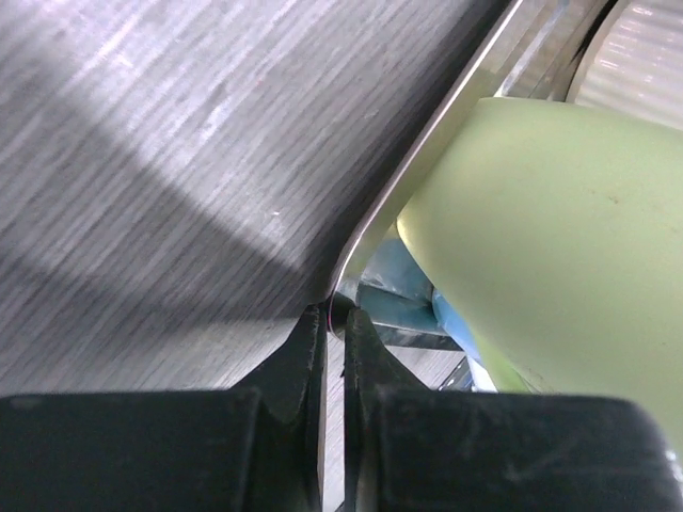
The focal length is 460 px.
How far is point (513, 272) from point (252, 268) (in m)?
0.066

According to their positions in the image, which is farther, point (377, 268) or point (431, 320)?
point (431, 320)

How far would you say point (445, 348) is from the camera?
0.242 metres

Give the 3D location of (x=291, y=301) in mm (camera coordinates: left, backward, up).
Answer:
(15, -141, -14)

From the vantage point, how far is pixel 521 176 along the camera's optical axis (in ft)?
0.389

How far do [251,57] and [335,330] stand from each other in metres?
0.066

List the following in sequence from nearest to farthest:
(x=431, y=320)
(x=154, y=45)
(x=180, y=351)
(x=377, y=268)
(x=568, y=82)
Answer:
(x=154, y=45) → (x=180, y=351) → (x=377, y=268) → (x=568, y=82) → (x=431, y=320)

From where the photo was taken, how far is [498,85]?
0.491 feet

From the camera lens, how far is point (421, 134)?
0.133 m

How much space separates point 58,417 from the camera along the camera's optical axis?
1.27 inches

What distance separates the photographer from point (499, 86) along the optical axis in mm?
151

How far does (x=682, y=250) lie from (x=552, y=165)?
0.115 ft

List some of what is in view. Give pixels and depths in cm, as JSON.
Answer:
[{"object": "pale green cup", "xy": [614, 289], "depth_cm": 9.7}]

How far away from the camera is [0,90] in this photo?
6.0 cm

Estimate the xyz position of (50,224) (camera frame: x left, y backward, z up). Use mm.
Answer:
(47, -75, 5)

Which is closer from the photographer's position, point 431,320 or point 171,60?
point 171,60

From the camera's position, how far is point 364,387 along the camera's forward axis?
0.078m

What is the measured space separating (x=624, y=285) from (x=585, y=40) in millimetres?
126
